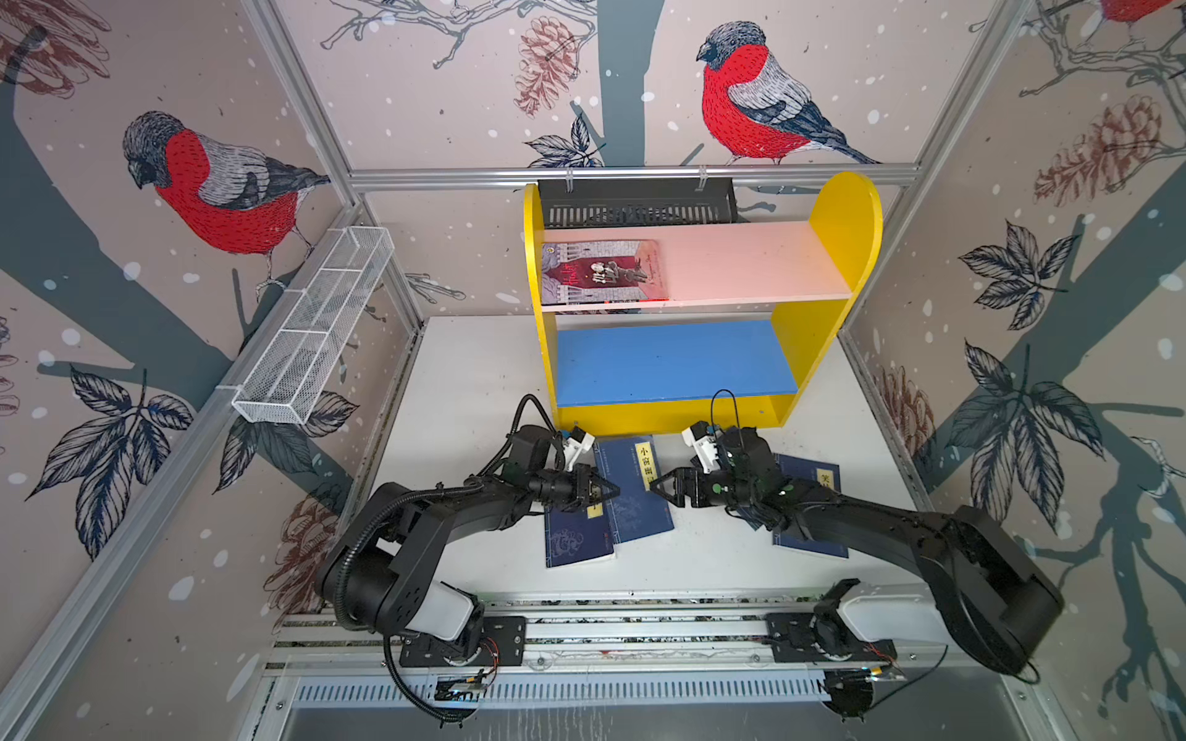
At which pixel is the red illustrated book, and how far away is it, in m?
(574, 272), 0.719 m
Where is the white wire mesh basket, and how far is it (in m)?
(335, 288), 0.857 m
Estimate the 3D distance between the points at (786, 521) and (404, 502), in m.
0.505
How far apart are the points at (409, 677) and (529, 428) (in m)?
0.434
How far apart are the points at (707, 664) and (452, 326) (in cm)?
97.6
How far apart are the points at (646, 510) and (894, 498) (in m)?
0.514
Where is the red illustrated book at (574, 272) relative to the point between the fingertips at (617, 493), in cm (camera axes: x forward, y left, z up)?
-11.8, 7.1, 38.9
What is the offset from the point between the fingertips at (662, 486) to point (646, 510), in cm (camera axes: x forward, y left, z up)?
0.1, 3.0, -4.5
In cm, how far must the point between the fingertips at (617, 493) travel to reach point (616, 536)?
7.8
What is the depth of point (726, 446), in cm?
70.3
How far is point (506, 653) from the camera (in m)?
0.731
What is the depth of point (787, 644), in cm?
73.0
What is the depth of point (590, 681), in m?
0.711
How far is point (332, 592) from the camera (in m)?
0.437
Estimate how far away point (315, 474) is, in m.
0.866
